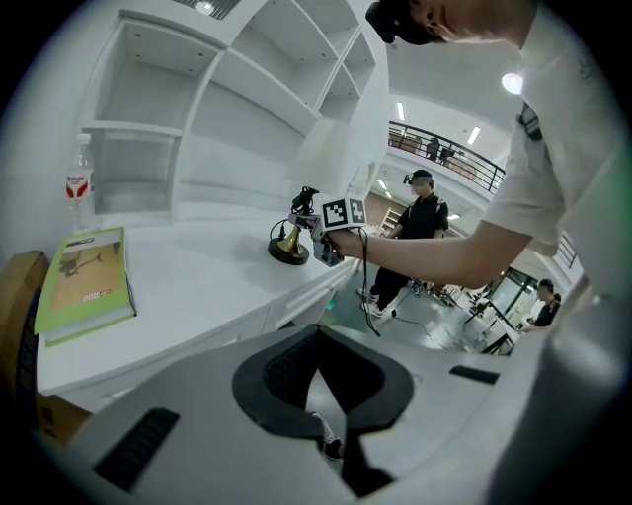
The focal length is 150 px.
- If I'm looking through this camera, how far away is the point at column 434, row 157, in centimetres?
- approx. 325 centimetres
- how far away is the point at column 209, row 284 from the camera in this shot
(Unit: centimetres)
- approx. 24 centimetres
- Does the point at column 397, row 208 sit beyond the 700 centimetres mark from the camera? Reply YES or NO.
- NO
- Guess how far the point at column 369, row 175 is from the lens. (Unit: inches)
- approx. 79 inches
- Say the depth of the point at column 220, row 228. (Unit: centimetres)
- approx. 44 centimetres
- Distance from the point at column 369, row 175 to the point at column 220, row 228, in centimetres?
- approx. 220 centimetres
